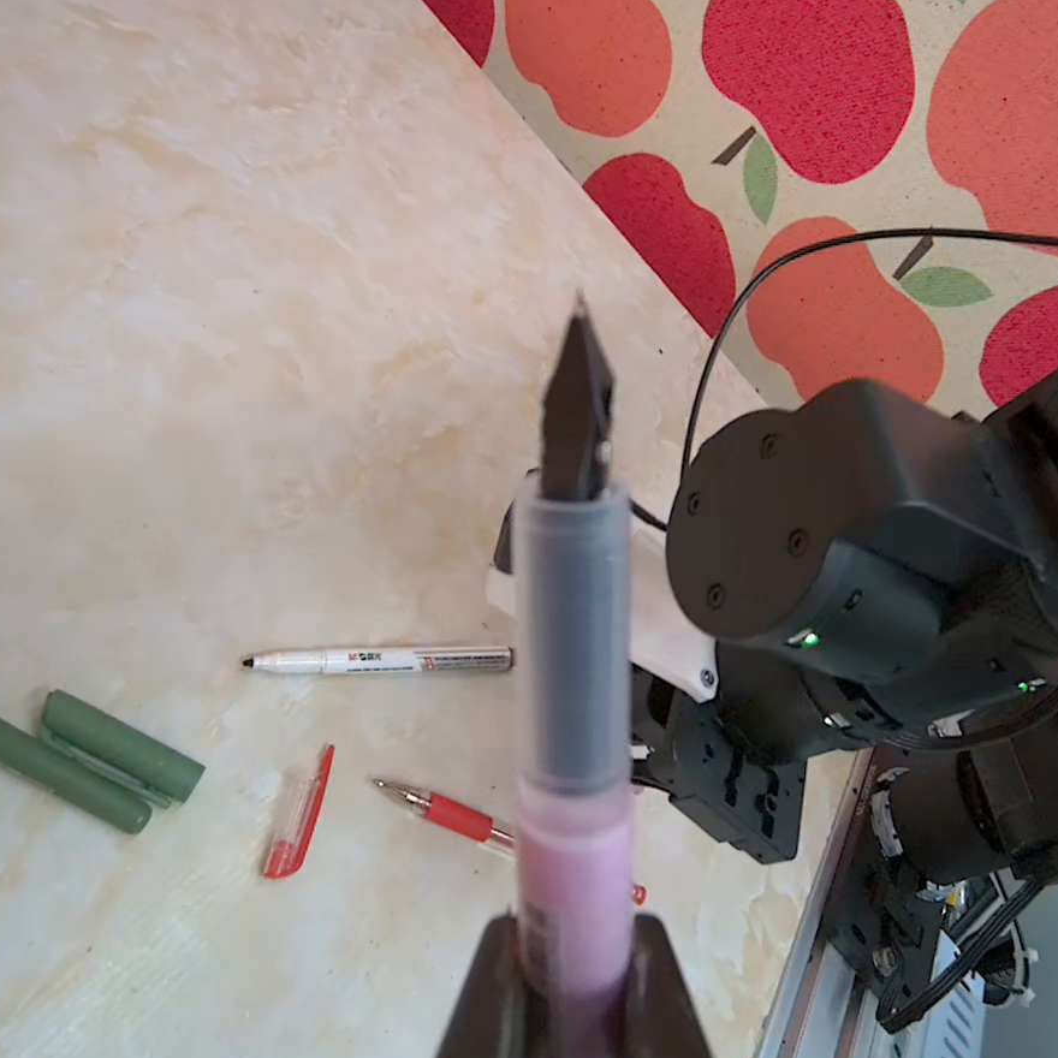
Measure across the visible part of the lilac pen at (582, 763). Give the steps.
Physical span ≈ 1.0 cm
Edge pixels: (522, 764), (630, 763)
Span in the image = √((630 - 522)² + (764 - 763)²) = 108 px
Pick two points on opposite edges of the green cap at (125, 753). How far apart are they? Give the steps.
Physical span ≈ 5.5 cm
Edge pixels: (44, 710), (192, 789)
Span in the image = √((192 - 44)² + (789 - 710)²) = 168 px
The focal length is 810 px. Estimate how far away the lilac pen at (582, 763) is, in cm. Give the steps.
Distance = focal length · physical span / span in the image = 810 · 1.0 / 108 = 7.5 cm
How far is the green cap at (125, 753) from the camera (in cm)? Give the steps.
Distance = focal length · physical span / span in the image = 810 · 5.5 / 168 = 26.5 cm
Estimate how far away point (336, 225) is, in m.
0.50
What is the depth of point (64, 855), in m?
0.27
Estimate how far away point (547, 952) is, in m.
0.08
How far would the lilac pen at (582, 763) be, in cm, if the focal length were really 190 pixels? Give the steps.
Distance = focal length · physical span / span in the image = 190 · 1.0 / 108 = 1.8 cm
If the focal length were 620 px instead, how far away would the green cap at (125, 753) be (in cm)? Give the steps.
Distance = focal length · physical span / span in the image = 620 · 5.5 / 168 = 20.3 cm
